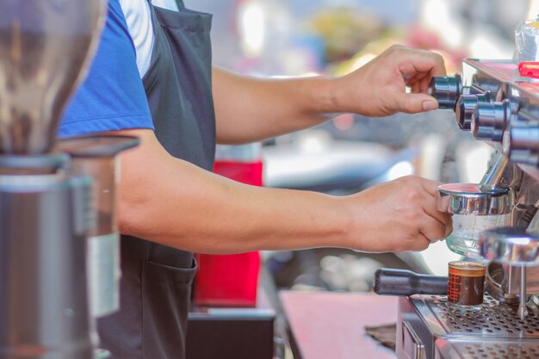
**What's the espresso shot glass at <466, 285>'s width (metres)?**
0.046 m

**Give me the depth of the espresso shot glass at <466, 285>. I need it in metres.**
1.760 m

